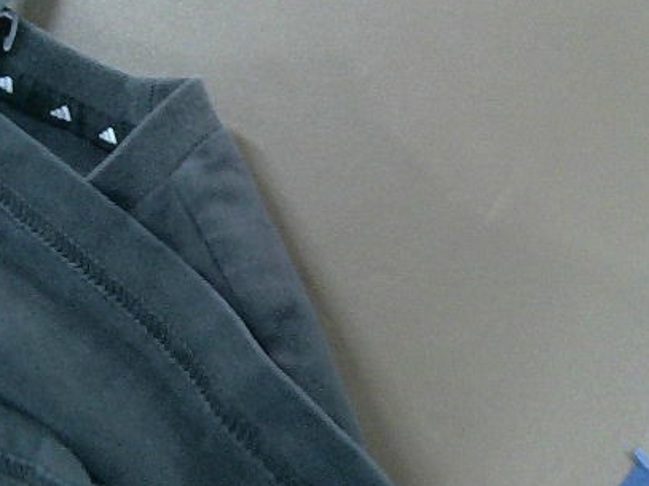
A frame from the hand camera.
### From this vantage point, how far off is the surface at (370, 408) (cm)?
The surface at (370, 408) sits about 22.0 cm away.

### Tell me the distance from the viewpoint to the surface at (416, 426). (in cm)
It's roughly 22.0 cm from the lens.

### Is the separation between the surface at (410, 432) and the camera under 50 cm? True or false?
true

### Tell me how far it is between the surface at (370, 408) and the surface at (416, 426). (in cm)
Just about 1.4 cm.

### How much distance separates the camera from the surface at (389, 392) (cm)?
Approximately 22.0 cm.

